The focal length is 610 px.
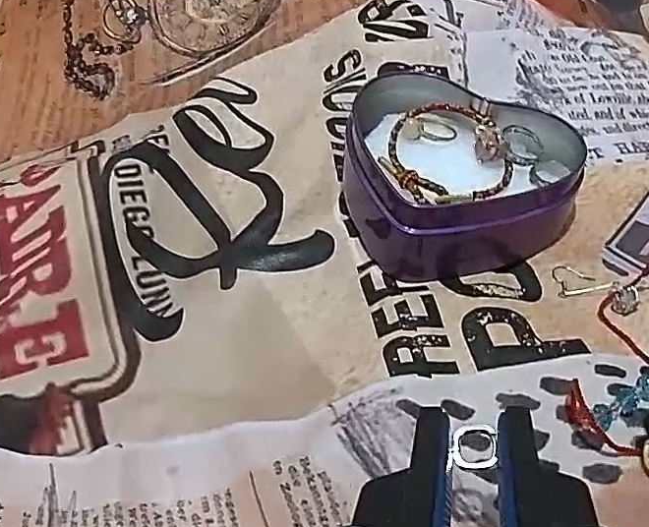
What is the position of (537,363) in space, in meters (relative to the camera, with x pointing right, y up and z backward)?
(0.068, -0.033, -0.186)

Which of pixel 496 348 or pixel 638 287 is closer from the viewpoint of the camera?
pixel 496 348

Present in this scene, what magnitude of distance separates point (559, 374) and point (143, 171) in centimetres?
20.0

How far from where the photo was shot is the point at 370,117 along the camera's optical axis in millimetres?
255

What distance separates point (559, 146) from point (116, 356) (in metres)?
0.202

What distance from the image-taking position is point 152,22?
499 mm

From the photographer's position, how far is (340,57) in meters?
0.324

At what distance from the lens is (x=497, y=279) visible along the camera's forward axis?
0.226m

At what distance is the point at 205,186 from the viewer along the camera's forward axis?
28.7 centimetres

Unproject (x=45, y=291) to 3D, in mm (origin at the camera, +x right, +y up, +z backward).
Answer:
(-115, -10, -227)

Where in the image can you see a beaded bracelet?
(447,163)

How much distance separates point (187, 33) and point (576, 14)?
1.319 feet

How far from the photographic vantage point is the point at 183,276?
249mm

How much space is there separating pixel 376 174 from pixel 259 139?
4.54 inches

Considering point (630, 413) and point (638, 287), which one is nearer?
point (630, 413)

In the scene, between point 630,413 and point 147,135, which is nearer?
point 630,413

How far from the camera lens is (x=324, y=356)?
203 millimetres

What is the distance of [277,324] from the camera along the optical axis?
216mm

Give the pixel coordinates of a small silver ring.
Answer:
[476,442]
